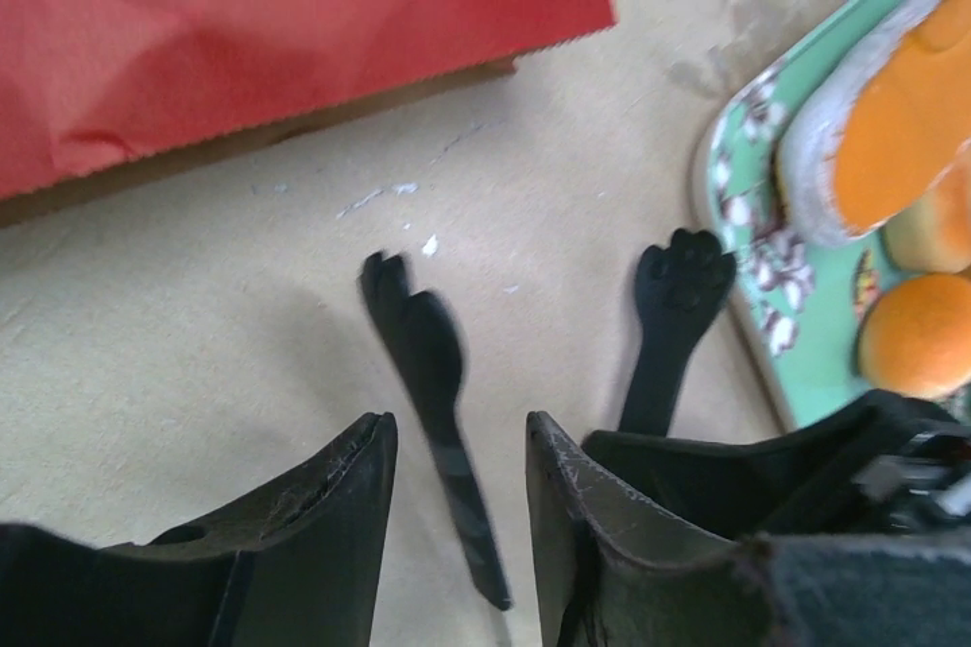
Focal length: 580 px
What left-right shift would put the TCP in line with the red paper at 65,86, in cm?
left by 6.8 centimeters
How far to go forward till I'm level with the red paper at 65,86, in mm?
20 millimeters
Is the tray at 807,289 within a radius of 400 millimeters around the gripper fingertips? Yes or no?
yes
